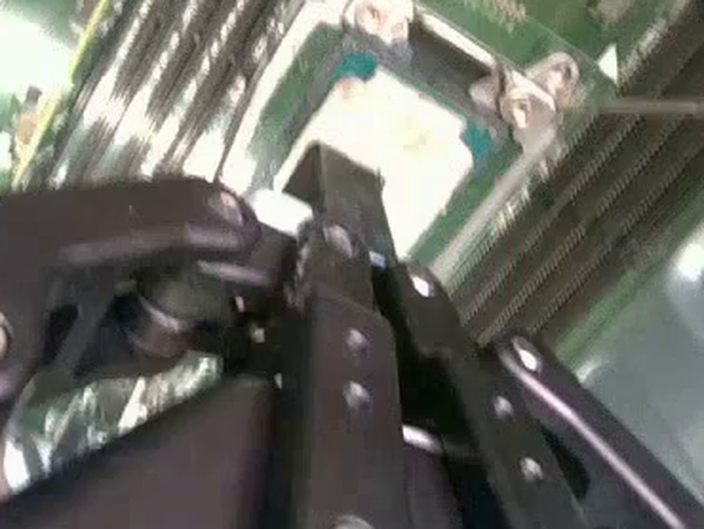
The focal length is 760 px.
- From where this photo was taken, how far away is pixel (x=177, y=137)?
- ~20.2 cm.
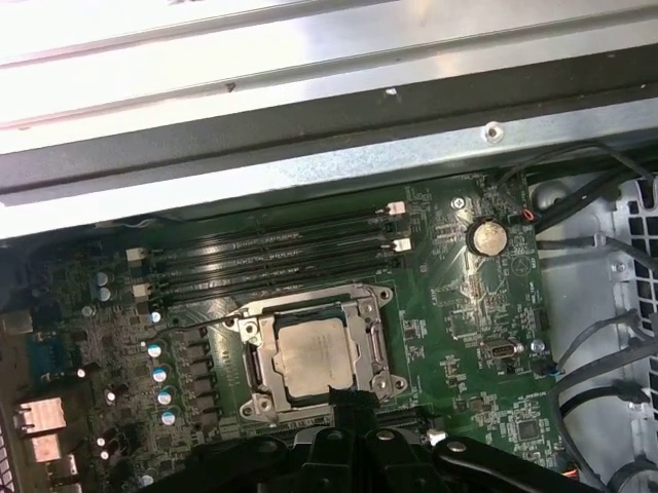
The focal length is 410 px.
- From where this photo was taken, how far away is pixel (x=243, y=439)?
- ~24.8 cm.
